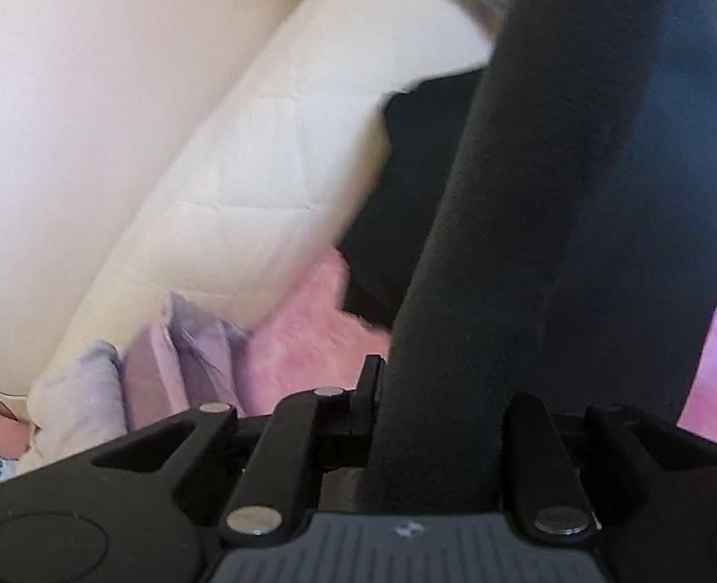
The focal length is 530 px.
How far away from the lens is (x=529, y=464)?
0.248ft

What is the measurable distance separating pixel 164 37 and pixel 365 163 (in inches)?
15.89

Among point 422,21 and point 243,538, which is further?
point 422,21

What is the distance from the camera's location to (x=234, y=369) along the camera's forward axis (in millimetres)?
922

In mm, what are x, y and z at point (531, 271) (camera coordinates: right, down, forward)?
(33, -4, 97)

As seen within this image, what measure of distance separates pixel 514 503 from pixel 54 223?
106.6cm

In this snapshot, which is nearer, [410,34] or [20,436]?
[410,34]

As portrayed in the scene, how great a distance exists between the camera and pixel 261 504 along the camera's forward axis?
6.8 centimetres

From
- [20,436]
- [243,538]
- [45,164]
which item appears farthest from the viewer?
[20,436]

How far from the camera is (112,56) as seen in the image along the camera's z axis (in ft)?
2.440

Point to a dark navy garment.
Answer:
(595, 189)

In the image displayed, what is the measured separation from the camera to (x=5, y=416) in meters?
1.277

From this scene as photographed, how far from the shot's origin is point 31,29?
65.9 centimetres

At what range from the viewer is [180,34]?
0.757 metres

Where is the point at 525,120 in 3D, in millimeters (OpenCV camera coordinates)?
(33, -34, 97)

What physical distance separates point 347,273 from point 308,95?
278 millimetres

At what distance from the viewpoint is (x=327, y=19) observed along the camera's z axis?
68.5cm

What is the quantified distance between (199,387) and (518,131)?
0.838 m
